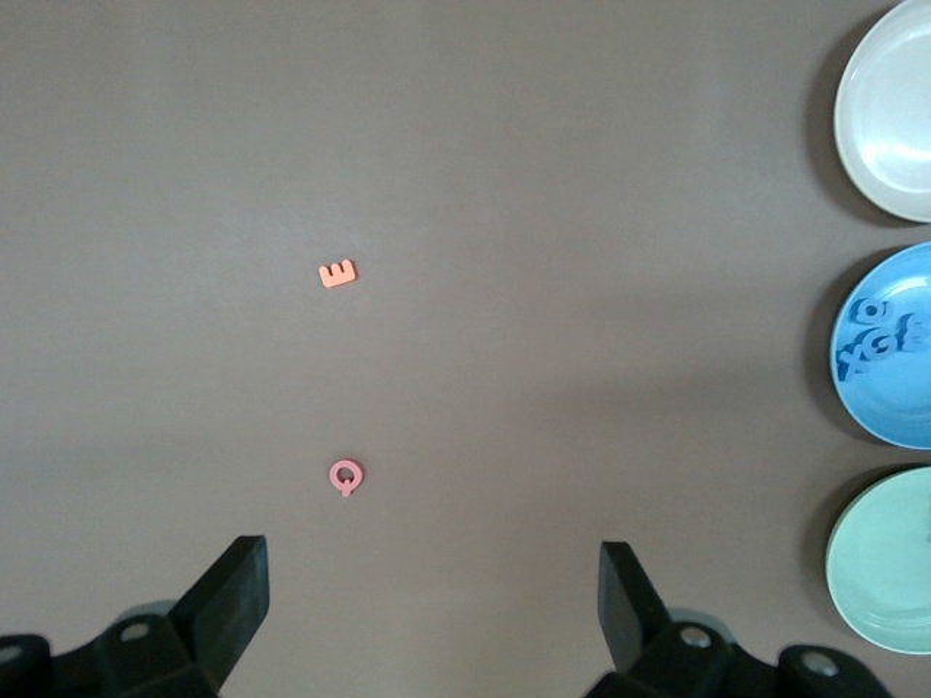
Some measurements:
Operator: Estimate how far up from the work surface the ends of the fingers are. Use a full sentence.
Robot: The fingertips are 397mm off the work surface.
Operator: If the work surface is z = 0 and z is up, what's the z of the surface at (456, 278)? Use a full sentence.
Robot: Relative to the work surface, the height of the surface at (456, 278) is 0mm.
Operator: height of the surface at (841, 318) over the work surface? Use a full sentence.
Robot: Relative to the work surface, the height of the surface at (841, 318) is 23mm.
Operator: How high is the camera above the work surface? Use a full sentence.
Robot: The camera is 550mm above the work surface.
